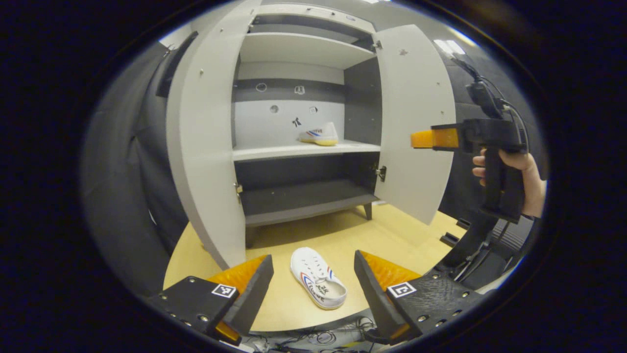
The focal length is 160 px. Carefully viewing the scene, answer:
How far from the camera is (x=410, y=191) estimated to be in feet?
1.357

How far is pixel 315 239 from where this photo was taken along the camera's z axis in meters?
0.493

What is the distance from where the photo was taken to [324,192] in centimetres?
59.7

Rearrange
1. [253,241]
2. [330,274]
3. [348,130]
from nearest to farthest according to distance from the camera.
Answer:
[330,274] → [253,241] → [348,130]

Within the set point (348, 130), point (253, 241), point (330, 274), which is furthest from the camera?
point (348, 130)

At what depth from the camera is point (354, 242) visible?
46.8 cm

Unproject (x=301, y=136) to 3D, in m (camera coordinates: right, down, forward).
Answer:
(-0.046, -0.192, 0.599)

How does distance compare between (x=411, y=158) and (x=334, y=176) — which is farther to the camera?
(x=334, y=176)

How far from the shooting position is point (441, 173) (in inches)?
12.17

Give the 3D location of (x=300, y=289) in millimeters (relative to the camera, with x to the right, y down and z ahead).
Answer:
(-33, 307, 293)

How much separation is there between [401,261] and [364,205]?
283 millimetres

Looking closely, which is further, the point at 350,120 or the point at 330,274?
the point at 350,120

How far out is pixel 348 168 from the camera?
716mm

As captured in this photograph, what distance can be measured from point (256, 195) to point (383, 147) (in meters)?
0.506

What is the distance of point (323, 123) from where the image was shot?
64.5 cm

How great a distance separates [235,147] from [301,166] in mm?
285

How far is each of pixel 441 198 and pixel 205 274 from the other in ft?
2.372

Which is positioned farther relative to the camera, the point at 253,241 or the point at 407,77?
the point at 253,241

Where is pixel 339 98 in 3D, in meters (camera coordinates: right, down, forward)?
(0.117, -0.414, 0.624)

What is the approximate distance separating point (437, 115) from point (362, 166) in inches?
15.26

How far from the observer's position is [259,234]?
511 millimetres

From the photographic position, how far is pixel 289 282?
0.314m

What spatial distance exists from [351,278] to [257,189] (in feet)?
1.652
